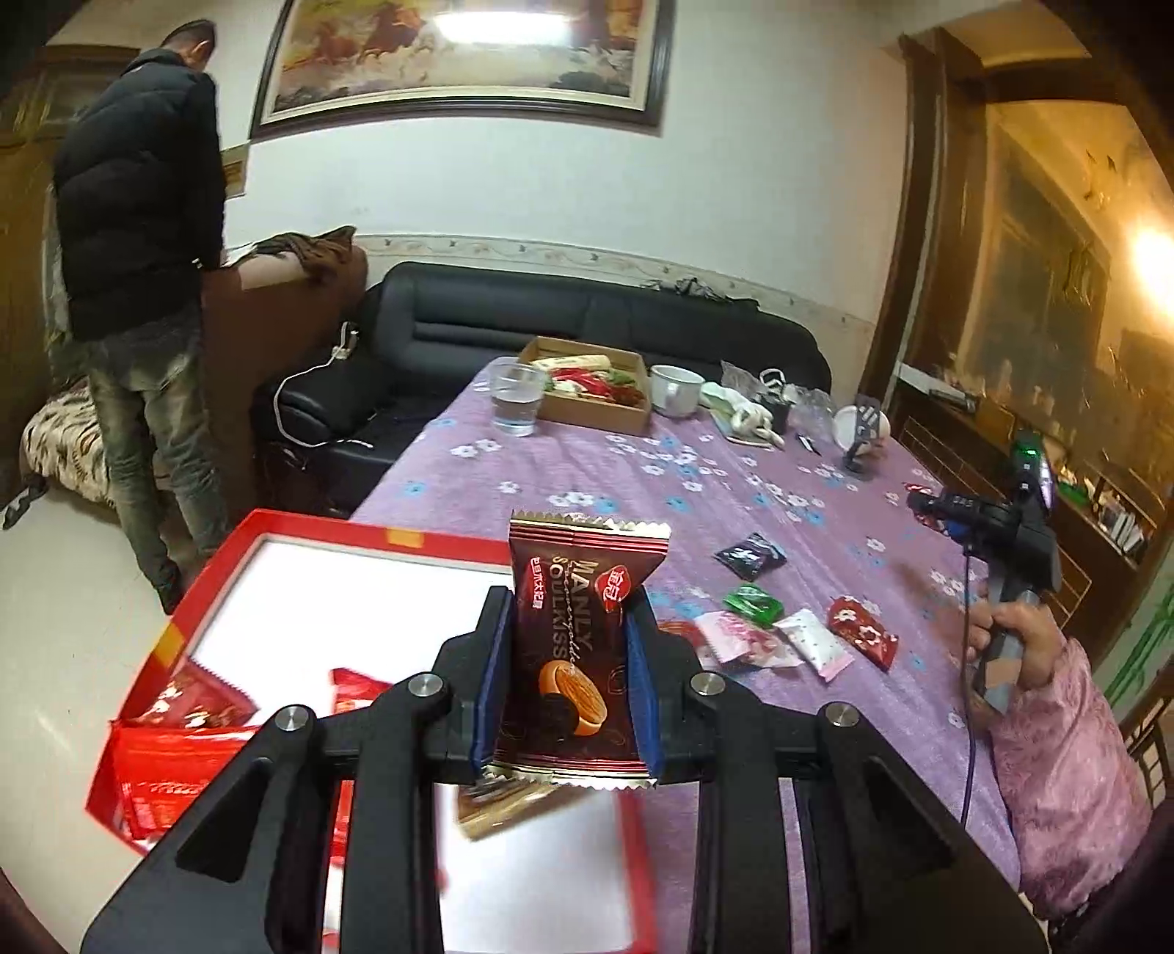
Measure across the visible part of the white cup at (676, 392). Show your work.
Actual size ~ 7.8 cm
Edge pixels: (650, 387), (699, 397)
Size in pixels = sqrt((699 - 650)**2 + (397 - 387)**2) = 50 px
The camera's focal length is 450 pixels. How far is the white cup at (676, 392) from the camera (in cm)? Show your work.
Distance from the camera = focal length * actual size / size in pixels = 450 * 7.8 / 50 = 70.2 cm
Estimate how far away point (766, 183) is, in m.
1.460
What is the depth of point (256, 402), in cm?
110.8
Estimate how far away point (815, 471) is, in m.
0.598
